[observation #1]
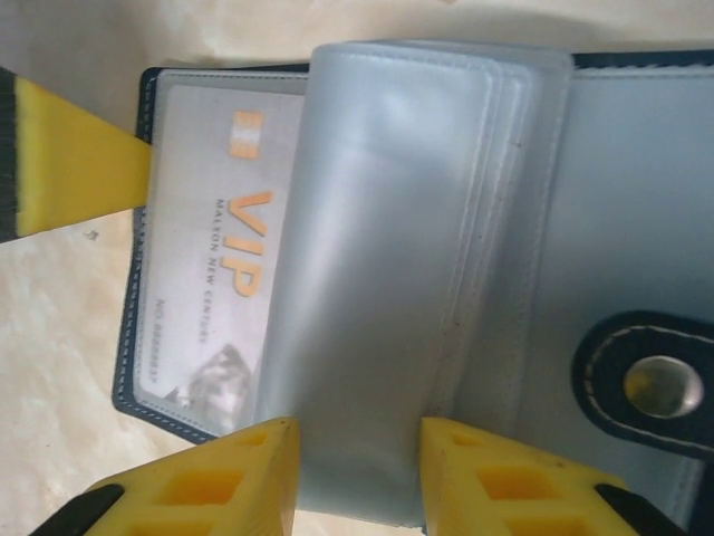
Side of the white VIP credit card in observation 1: left.
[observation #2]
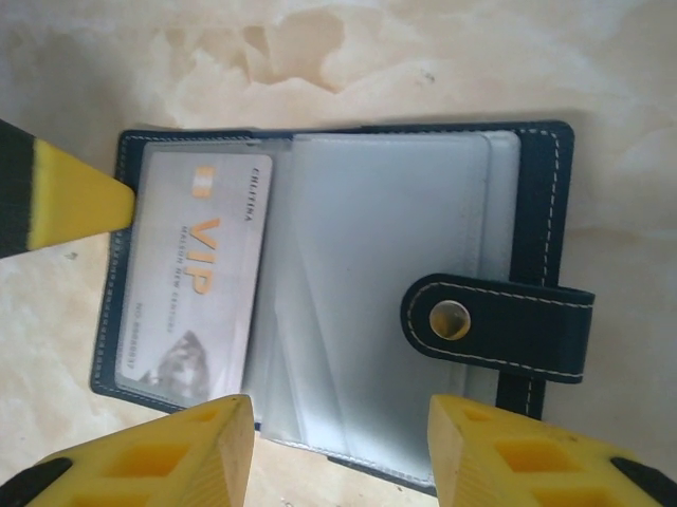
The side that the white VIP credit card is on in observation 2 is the left.
